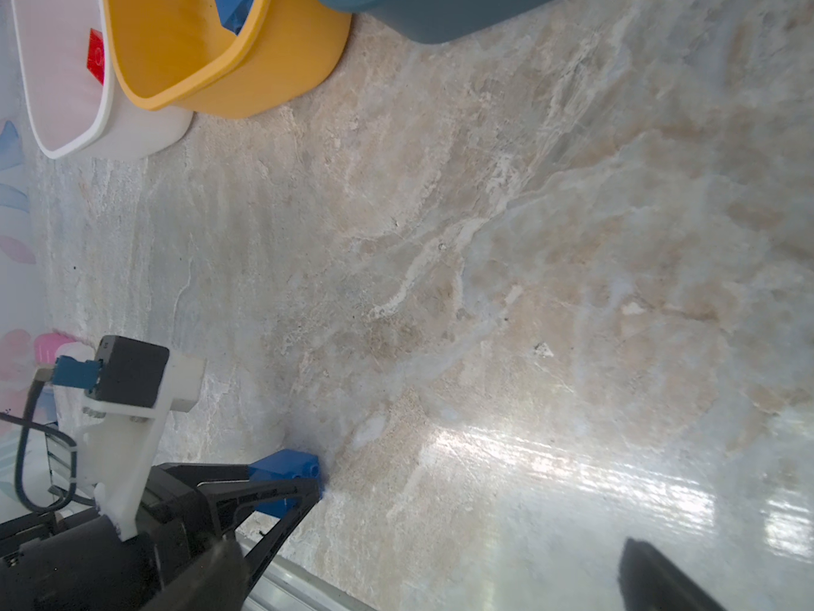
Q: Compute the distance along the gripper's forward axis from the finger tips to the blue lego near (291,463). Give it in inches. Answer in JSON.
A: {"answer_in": 6.1}
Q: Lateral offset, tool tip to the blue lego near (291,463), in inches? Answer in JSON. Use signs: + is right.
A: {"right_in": -3.9}
